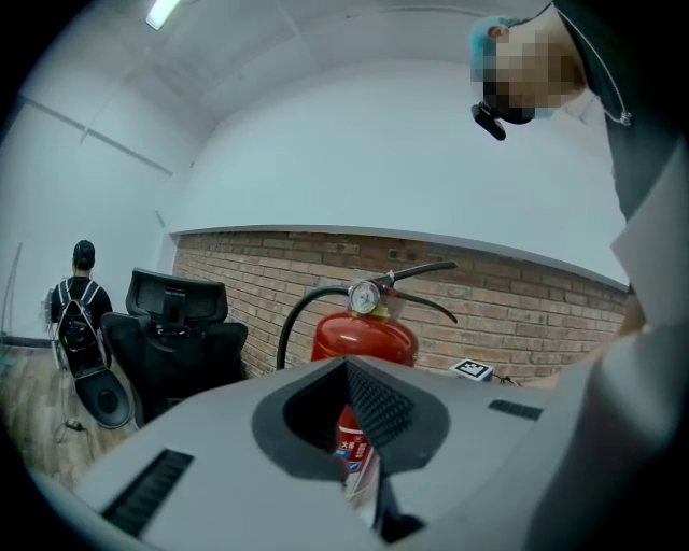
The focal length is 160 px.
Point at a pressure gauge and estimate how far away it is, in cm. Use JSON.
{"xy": [364, 297], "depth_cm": 18.0}
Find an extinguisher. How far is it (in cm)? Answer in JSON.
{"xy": [369, 329], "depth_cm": 16.2}
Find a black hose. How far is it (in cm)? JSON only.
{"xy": [317, 293], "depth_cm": 23.7}
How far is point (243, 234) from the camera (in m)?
0.99
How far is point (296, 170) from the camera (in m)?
0.73
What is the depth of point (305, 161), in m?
0.72
